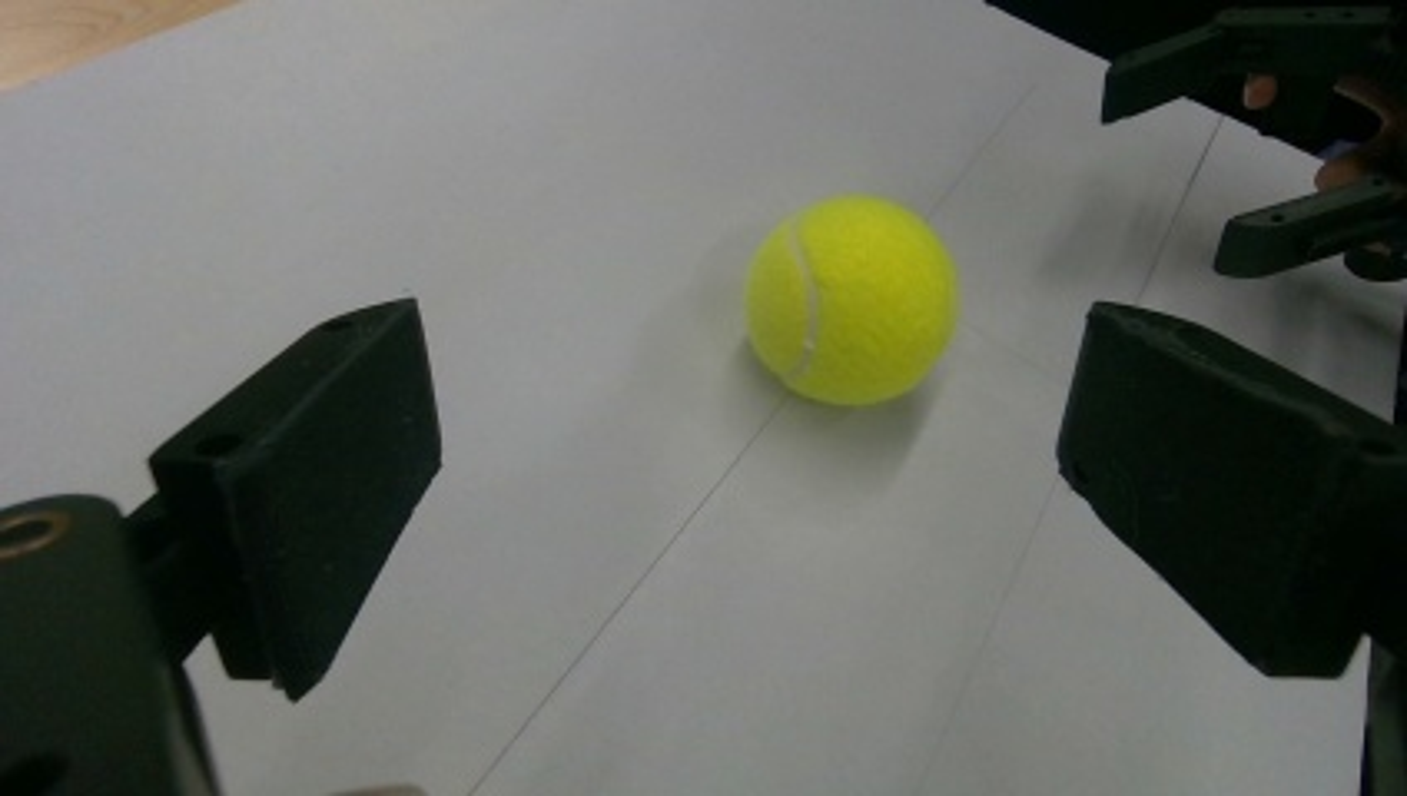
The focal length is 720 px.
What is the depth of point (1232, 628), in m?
0.071
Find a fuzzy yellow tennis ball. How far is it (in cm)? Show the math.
Pixel: (851, 280)
Endpoints: (748, 300), (957, 300)
Span in the image = 957 - 748 = 209 px
Real span ~ 6.2 cm
Distance from the camera = focal length * real span / span in the image = 720 * 6.2 / 209 = 21.4 cm
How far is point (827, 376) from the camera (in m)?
0.215
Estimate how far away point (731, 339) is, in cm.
25.9
